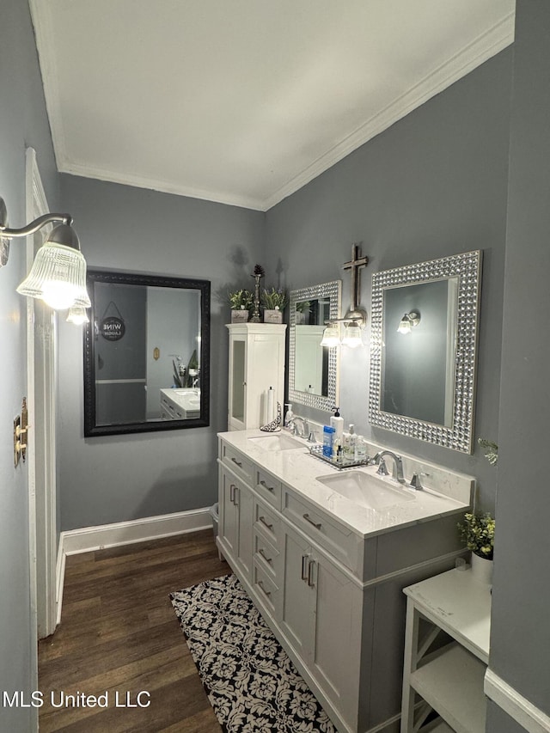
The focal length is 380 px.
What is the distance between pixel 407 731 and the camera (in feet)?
4.61

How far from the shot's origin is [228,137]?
225 cm

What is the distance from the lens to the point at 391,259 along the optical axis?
201 centimetres

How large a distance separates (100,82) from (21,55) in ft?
2.51

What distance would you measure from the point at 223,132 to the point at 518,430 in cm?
216

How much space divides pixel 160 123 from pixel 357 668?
8.82 feet

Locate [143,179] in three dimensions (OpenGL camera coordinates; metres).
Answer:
(-0.96, 1.37, -2.81)

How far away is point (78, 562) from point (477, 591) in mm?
2518

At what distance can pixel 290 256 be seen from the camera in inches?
116

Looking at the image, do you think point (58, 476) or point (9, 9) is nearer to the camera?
point (9, 9)

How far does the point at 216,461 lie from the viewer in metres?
3.26

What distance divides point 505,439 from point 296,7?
159 centimetres

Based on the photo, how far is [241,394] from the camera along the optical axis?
307 cm

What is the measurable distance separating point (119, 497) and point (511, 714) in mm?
2649

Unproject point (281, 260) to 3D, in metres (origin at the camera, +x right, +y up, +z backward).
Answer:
(0.05, 0.84, -3.07)

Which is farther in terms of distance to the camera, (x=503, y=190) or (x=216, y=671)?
(x=216, y=671)

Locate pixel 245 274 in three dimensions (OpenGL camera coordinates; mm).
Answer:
(-251, 778, -3256)

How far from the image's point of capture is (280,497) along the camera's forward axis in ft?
6.20

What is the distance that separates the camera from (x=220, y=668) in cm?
181

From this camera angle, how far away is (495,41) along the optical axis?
1.47 m

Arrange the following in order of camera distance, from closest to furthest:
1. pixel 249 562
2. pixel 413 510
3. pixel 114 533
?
pixel 413 510 → pixel 249 562 → pixel 114 533

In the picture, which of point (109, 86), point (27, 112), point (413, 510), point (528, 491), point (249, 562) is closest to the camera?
point (528, 491)

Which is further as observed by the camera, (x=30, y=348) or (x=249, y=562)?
(x=249, y=562)
